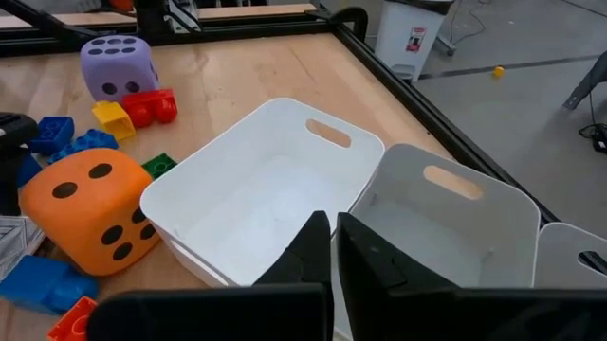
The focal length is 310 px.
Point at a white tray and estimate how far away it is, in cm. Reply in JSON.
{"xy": [229, 206], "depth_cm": 32.8}
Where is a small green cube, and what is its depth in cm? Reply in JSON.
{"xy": [161, 164], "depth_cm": 33.9}
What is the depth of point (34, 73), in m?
0.480
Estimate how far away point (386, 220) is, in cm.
33.2
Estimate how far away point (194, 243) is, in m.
0.295
